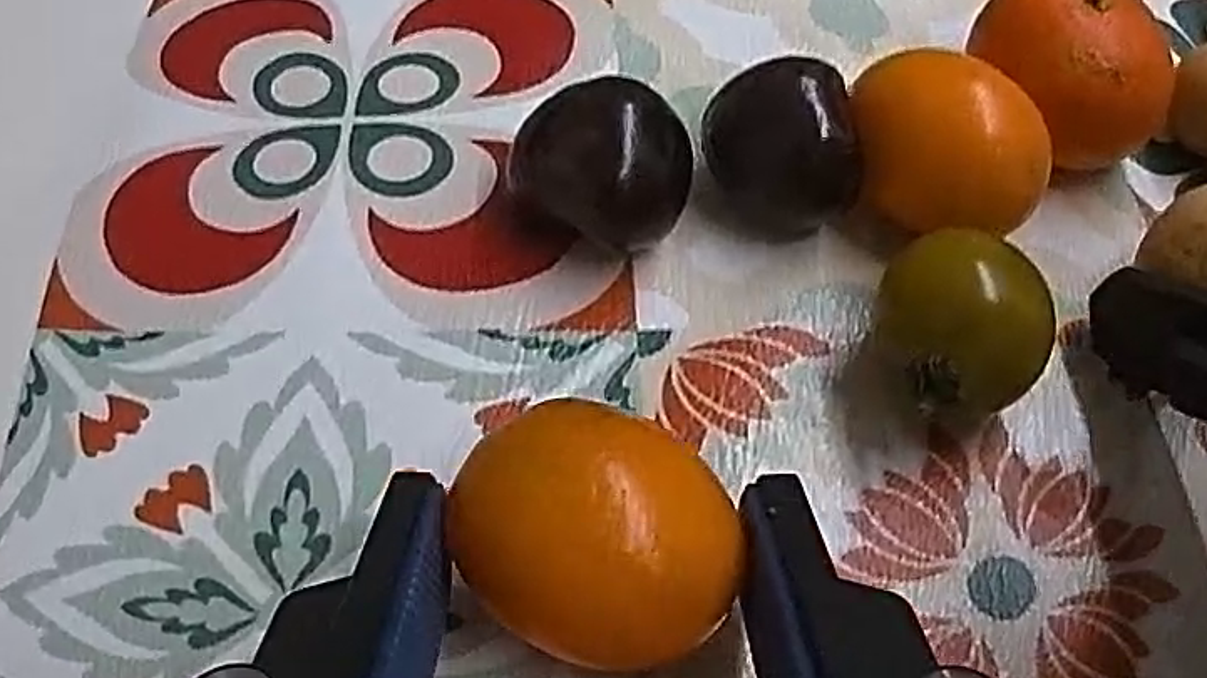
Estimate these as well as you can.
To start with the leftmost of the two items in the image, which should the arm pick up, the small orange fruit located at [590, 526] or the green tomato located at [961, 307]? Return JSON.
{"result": "the small orange fruit"}
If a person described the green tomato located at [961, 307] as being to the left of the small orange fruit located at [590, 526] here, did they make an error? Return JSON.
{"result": "yes"}
